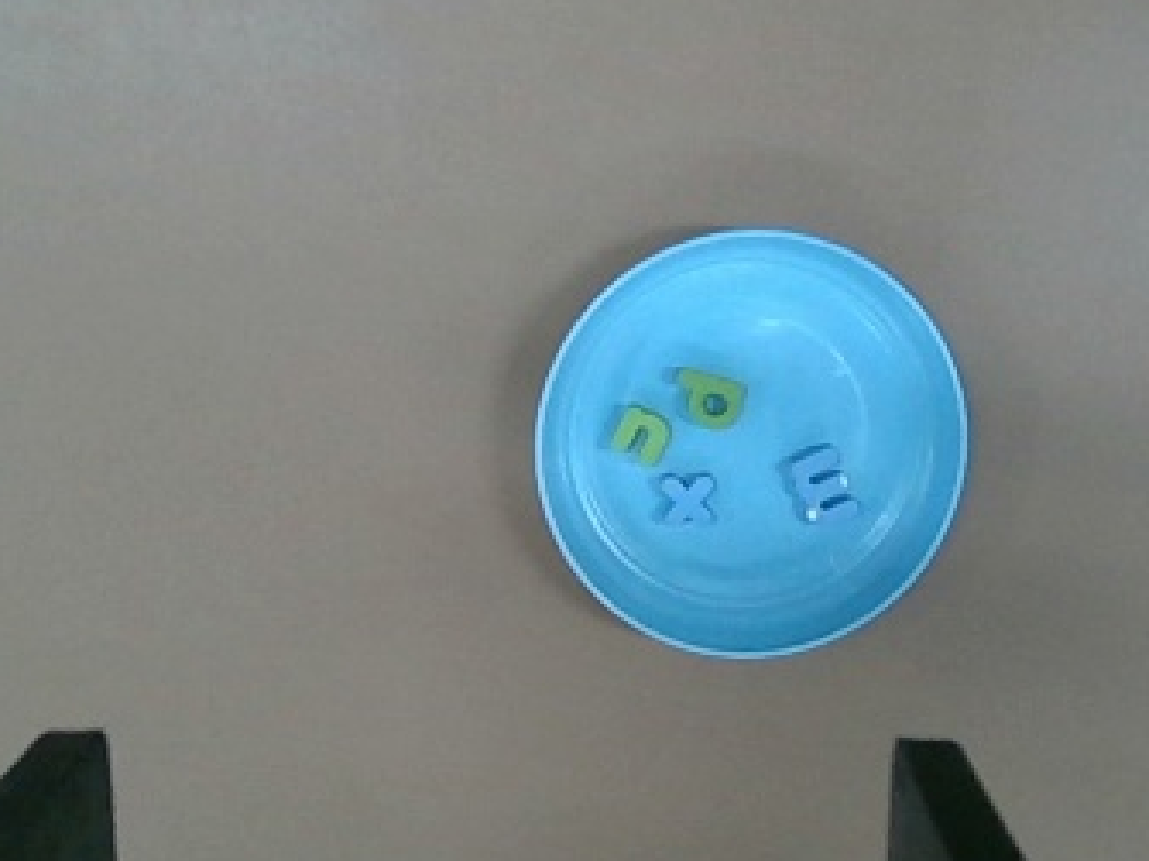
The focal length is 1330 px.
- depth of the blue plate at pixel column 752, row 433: 24.8 inches.
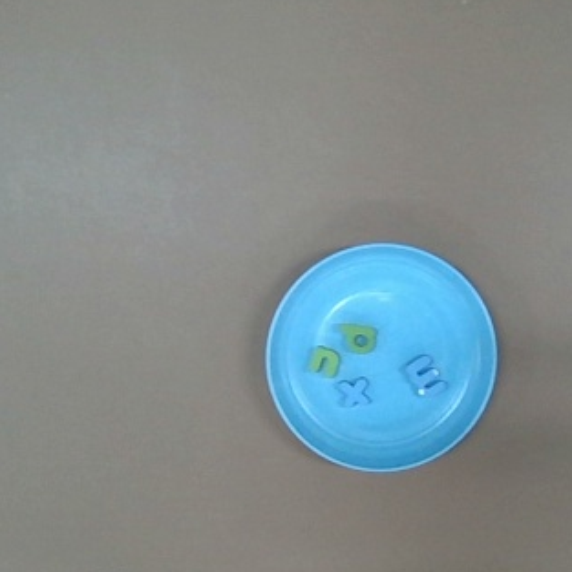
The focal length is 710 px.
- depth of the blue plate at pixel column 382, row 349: 24.9 inches.
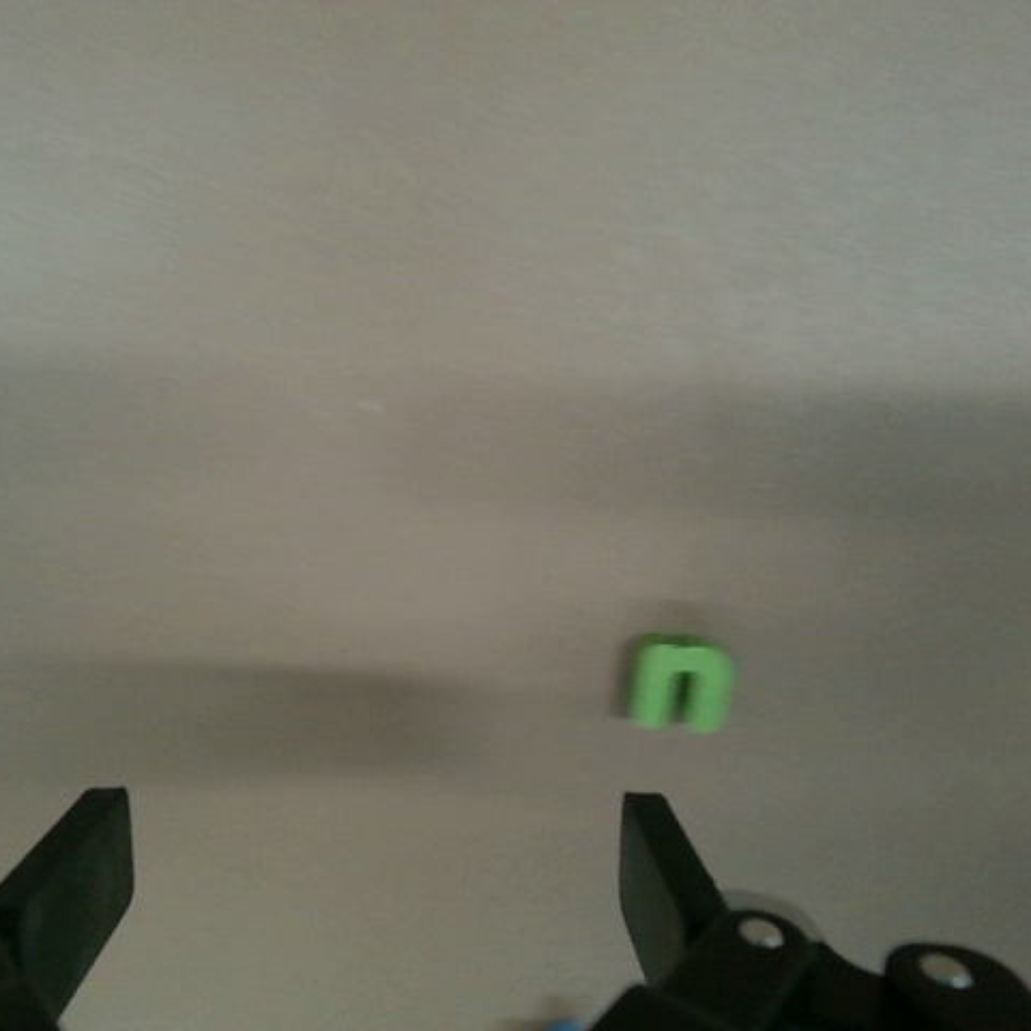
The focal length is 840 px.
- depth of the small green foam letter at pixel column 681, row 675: 8.6 inches.
